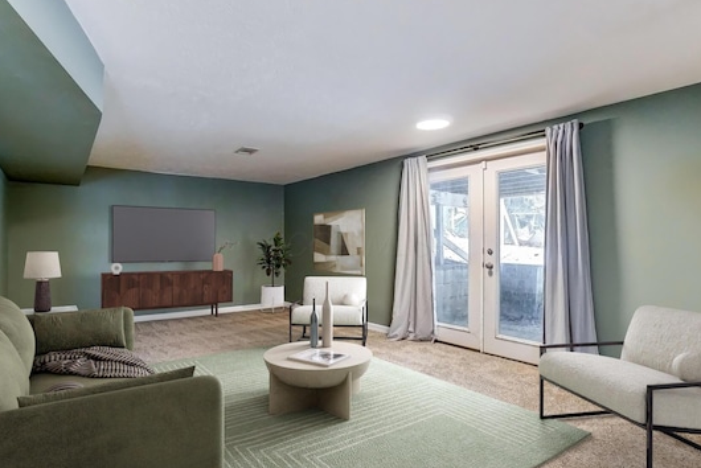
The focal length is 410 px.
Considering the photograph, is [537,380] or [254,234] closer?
[537,380]

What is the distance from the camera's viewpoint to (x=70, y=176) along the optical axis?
16.6ft

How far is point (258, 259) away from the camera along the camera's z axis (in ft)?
23.6

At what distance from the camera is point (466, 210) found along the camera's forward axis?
4.58 metres

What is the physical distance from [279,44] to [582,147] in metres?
2.73

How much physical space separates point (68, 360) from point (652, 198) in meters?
4.16

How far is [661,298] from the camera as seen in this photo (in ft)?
10.1

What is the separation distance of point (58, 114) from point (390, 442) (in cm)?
295

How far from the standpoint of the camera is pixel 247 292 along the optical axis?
7257mm

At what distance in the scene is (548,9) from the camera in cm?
201

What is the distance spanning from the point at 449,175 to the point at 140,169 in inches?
180

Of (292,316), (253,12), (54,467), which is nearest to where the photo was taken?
(54,467)

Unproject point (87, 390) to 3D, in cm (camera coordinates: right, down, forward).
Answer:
(-82, 49, 128)

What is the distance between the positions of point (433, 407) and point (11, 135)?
12.6 ft

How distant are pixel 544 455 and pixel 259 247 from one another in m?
5.94

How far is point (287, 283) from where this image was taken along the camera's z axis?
7.50 meters

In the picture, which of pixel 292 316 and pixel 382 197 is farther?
pixel 382 197

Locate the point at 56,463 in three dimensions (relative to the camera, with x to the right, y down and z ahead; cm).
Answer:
(-82, 64, 113)

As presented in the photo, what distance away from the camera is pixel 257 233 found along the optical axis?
7397 mm

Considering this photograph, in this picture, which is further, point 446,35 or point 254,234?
point 254,234

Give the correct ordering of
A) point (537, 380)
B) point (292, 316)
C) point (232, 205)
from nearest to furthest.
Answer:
point (537, 380) → point (292, 316) → point (232, 205)

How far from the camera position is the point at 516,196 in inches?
163

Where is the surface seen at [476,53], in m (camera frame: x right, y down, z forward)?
(0.74, -1.06, 2.46)
